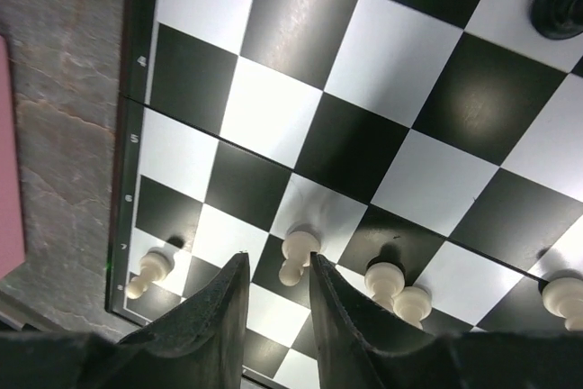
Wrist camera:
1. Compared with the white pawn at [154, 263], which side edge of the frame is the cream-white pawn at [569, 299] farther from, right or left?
left
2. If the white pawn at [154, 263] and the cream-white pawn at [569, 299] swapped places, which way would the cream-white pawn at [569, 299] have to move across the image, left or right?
left
